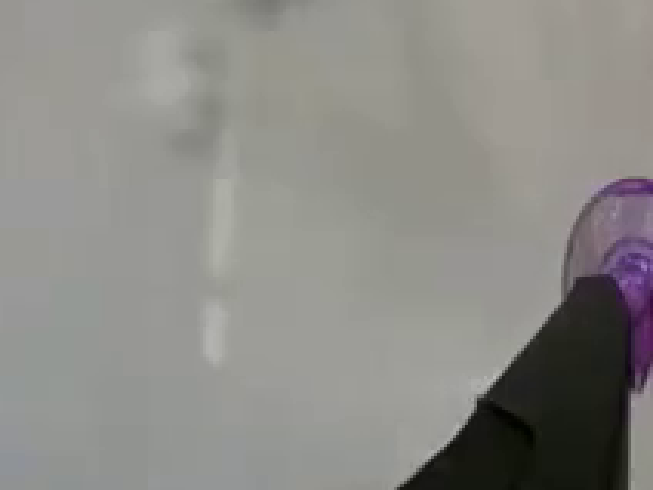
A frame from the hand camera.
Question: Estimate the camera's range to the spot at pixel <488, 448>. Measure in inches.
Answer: Around 2.7 inches

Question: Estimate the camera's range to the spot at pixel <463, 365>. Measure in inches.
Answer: Around 11.3 inches

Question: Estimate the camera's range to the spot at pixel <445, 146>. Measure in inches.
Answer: Around 12.1 inches

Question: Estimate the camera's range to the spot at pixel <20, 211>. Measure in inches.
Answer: Around 12.2 inches

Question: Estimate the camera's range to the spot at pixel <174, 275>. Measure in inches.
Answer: Around 11.9 inches

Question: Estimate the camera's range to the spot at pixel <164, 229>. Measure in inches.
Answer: Around 12.0 inches

